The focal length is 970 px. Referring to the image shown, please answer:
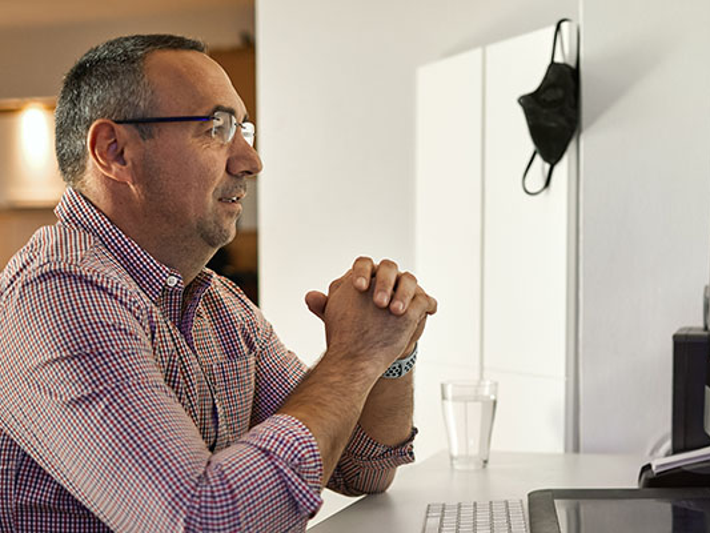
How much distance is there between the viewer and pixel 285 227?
3112mm

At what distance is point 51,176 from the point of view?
4.75 m

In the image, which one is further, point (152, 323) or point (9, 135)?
point (9, 135)

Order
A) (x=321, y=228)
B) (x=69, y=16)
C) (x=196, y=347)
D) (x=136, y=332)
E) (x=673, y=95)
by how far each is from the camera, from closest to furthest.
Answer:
(x=136, y=332) < (x=196, y=347) < (x=673, y=95) < (x=321, y=228) < (x=69, y=16)

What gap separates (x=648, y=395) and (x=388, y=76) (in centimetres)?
139

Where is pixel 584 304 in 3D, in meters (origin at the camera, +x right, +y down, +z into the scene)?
(0.45, 0.07, 1.90)

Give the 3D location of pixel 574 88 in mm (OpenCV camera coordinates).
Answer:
(456, -369, 2003)

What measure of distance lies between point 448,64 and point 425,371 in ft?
2.65

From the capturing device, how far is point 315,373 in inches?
44.3

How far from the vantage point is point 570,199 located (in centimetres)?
207

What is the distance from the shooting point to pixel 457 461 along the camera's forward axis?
1.68 metres

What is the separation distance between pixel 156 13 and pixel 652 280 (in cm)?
326

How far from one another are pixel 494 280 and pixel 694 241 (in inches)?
23.6

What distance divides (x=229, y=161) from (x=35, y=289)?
1.16ft

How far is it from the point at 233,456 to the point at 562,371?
1259 mm

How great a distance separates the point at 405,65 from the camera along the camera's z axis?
2840mm

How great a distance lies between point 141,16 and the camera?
4.52 m

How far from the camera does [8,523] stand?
1072 mm

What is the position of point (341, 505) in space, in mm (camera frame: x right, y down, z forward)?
(-40, 724, 2926)

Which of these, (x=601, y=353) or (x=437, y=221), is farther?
(x=437, y=221)

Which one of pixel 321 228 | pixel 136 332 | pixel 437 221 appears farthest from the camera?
pixel 321 228

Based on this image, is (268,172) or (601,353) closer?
(601,353)

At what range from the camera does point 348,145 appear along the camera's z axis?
9.73 feet
